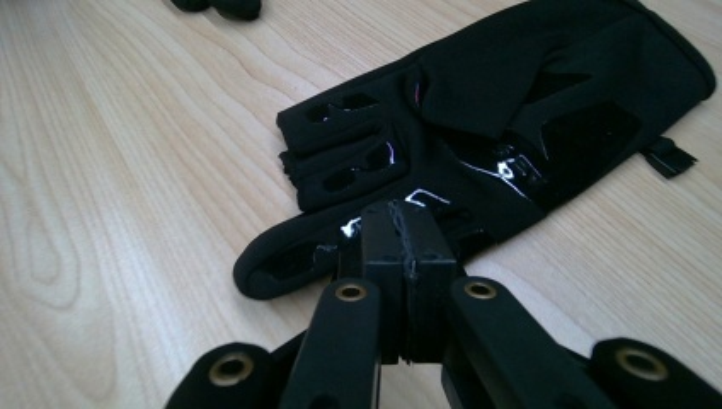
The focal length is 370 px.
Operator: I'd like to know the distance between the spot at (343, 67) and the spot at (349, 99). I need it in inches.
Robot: 1.2 inches
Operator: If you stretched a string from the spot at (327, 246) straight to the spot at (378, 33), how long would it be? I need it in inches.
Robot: 5.5 inches
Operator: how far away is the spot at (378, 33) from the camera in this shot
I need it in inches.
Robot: 7.9 inches
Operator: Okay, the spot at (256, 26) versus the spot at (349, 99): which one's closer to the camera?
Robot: the spot at (349, 99)
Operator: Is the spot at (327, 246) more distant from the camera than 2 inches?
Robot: yes
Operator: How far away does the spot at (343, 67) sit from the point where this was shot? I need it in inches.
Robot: 7.3 inches
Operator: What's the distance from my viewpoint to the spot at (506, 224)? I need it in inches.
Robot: 5.0 inches
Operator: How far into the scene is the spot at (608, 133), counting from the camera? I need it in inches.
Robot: 6.1 inches
